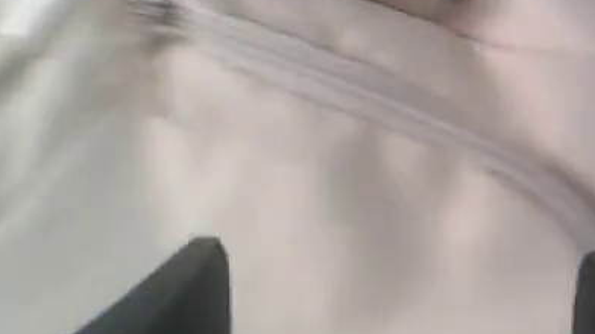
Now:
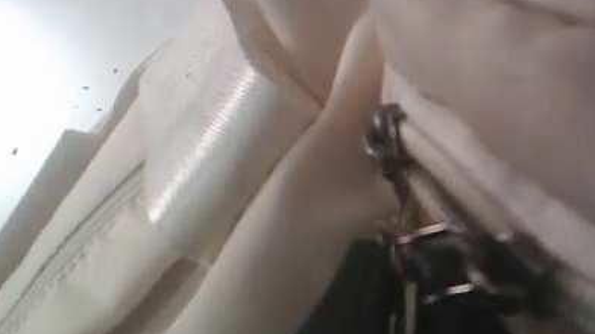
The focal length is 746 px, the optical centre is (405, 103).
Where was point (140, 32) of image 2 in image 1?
out of view
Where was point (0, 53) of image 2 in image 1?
out of view
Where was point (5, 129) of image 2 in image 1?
out of view
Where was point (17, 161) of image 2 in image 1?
out of view
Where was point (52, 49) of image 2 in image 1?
out of view
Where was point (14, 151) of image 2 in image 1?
out of view
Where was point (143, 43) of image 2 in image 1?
out of view
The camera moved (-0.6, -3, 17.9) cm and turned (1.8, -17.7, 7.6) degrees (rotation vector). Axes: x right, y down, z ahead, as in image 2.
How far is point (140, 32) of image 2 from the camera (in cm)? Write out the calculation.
Match in image 1: out of view, so can't triangulate
Depth by eye ≈ 34.4 cm
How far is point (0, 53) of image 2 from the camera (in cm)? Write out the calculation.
Match in image 1: out of view, so can't triangulate
Depth by eye ≈ 39.6 cm
